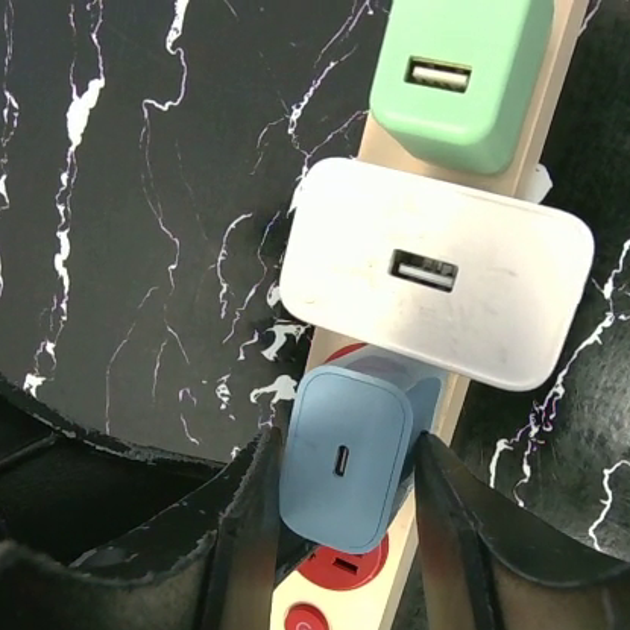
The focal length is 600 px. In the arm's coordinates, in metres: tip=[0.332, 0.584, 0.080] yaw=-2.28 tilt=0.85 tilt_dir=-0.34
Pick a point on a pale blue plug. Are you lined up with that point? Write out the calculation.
Pale blue plug: at (352, 489)
Where the gripper would land if it went straight down: (348, 448)
Gap right in the image ≈ 0.007 m
Gap up in the image ≈ -0.006 m
Image right, in the arm's axes = (cos(yaw), sin(yaw)) = (cos(-2.28), sin(-2.28)) = (-0.651, -0.759)
Image up, in the arm's axes = (-sin(yaw), cos(yaw)) = (0.759, -0.651)
Move = gap right × image right + gap up × image up = 0.007 × (-0.651, -0.759) + (-0.006) × (0.759, -0.651) = (-0.009, -0.001) m
New position = tip + move = (0.332, 0.584) + (-0.009, -0.001) = (0.323, 0.583) m
Distance to move = √((-0.009)² + (-0.001)²) = 0.009 m
Lined up (within 0.02 m)? 0.009 < 0.02, so yes
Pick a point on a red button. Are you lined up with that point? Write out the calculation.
Red button: at (302, 624)
Where the gripper would land if it went straight down: (348, 448)
Gap right in the image ≈ -0.031 m
Gap up in the image ≈ -0.067 m
Image right, in the arm's axes = (cos(yaw), sin(yaw)) = (cos(-2.28), sin(-2.28)) = (-0.651, -0.759)
Image up, in the arm's axes = (-sin(yaw), cos(yaw)) = (0.759, -0.651)
Move = gap right × image right + gap up × image up = -0.031 × (-0.651, -0.759) + (-0.067) × (0.759, -0.651) = (-0.031, 0.067) m
New position = tip + move = (0.332, 0.584) + (-0.031, 0.067) = (0.301, 0.651) m
Distance to move = √((-0.031)² + 0.067²) = 0.074 m
Lined up (within 0.02 m)? 0.074 ≥ 0.02, so no
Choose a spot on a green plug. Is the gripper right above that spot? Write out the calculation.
Green plug: at (457, 75)
Where the gripper would land if it went straight down: (348, 448)
Gap right in the image ≈ 0.032 m
Gap up in the image ≈ 0.079 m
Image right, in the arm's axes = (cos(yaw), sin(yaw)) = (cos(-2.28), sin(-2.28)) = (-0.651, -0.759)
Image up, in the arm's axes = (-sin(yaw), cos(yaw)) = (0.759, -0.651)
Move = gap right × image right + gap up × image up = 0.032 × (-0.651, -0.759) + 0.079 × (0.759, -0.651) = (0.039, -0.076) m
New position = tip + move = (0.332, 0.584) + (0.039, -0.076) = (0.371, 0.508) m
Distance to move = √(0.039² + (-0.076)²) = 0.085 m
Lined up (within 0.02 m)? 0.085 ≥ 0.02, so no
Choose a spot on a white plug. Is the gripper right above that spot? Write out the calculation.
White plug: at (431, 274)
Where the gripper would land if it went straight down: (348, 448)
Gap right in the image ≈ 0.029 m
Gap up in the image ≈ 0.041 m
Image right, in the arm's axes = (cos(yaw), sin(yaw)) = (cos(-2.28), sin(-2.28)) = (-0.651, -0.759)
Image up, in the arm's axes = (-sin(yaw), cos(yaw)) = (0.759, -0.651)
Move = gap right × image right + gap up × image up = 0.029 × (-0.651, -0.759) + 0.041 × (0.759, -0.651) = (0.012, -0.049) m
New position = tip + move = (0.332, 0.584) + (0.012, -0.049) = (0.344, 0.535) m
Distance to move = √(0.012² + (-0.049)²) = 0.050 m
Lined up (within 0.02 m)? 0.050 ≥ 0.02, so no
